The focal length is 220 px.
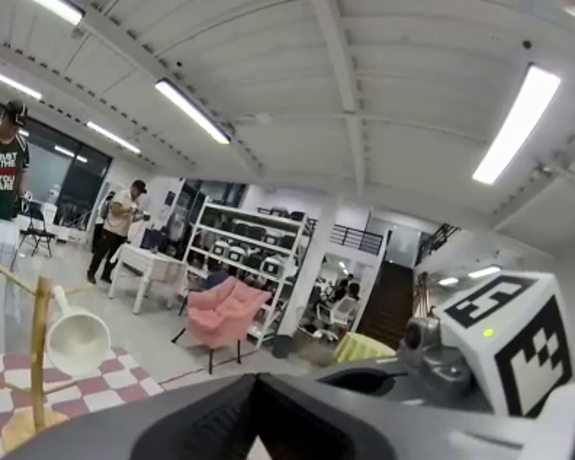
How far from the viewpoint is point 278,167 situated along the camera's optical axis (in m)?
3.95

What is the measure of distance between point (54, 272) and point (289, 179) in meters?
4.04

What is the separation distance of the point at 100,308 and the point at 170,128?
3112 mm

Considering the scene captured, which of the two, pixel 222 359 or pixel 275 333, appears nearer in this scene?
pixel 222 359

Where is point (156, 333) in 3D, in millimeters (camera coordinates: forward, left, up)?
(1917, 1407, -1090)

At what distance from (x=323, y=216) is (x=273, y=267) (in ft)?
3.71

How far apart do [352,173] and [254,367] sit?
2.97m

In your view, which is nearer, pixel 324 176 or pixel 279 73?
pixel 279 73

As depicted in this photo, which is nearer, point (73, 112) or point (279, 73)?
point (279, 73)

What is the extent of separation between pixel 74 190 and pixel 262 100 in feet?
15.64

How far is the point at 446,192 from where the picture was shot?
2766 millimetres

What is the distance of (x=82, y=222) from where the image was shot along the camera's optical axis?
3.97 m

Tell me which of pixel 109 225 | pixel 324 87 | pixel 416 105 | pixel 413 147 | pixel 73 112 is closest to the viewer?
pixel 416 105

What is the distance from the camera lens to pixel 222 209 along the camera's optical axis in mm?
3607

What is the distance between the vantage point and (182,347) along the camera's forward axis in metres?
1.85

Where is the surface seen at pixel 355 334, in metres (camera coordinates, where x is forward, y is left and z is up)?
(2.304, -0.801, -1.156)

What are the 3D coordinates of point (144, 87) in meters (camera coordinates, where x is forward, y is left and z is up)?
(2.403, 1.809, 2.024)

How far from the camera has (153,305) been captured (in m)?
2.62

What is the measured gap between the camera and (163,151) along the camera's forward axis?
4.08 m

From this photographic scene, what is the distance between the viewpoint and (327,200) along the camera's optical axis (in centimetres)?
357.3

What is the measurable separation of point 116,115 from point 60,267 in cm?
277.6

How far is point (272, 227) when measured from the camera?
3436 millimetres

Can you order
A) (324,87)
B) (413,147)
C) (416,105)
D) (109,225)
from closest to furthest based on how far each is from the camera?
1. (416,105)
2. (324,87)
3. (413,147)
4. (109,225)
